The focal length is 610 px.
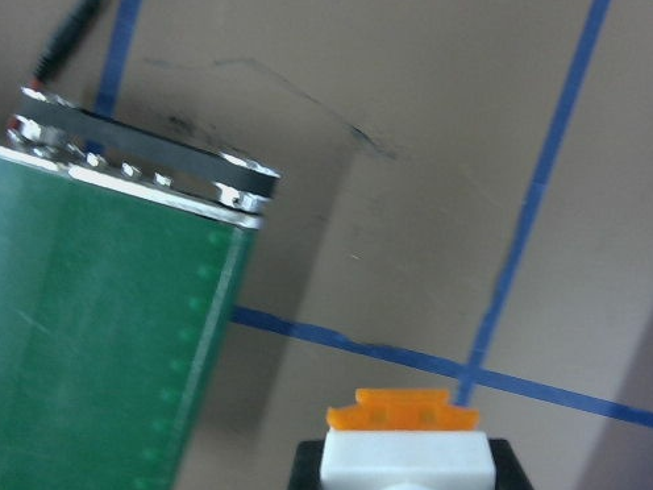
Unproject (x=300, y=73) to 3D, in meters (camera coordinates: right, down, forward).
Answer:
(-0.013, -0.091, 0.325)

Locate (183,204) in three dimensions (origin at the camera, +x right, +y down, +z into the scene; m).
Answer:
(-0.061, -0.017, 0.264)

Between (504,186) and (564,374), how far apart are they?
124 mm

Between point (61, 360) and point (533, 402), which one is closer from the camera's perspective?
point (61, 360)

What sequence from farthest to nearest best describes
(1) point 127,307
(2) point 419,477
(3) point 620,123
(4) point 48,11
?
1. (3) point 620,123
2. (4) point 48,11
3. (1) point 127,307
4. (2) point 419,477

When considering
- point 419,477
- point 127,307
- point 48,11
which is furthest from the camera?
point 48,11

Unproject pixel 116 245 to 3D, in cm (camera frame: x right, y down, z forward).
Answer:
(-9.0, 0.0, 26.5)

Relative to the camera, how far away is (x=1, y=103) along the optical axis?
317 mm

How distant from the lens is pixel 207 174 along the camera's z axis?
0.871 ft

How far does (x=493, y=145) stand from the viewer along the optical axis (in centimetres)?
33.9

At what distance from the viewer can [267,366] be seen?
1.157 ft

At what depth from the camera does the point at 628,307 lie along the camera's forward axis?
36.2 centimetres

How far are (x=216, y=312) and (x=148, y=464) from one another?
0.257ft

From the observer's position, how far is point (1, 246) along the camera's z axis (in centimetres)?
26.2

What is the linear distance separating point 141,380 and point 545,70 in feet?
0.866

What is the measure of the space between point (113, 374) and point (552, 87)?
27.1 centimetres

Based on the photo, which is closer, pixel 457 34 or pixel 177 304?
pixel 177 304

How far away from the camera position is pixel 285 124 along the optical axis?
32.9cm

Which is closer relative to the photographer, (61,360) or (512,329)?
(61,360)

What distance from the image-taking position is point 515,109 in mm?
336

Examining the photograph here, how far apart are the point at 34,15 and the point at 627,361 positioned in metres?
0.385

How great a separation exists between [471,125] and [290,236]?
11.8 cm

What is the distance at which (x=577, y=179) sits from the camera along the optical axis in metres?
0.345
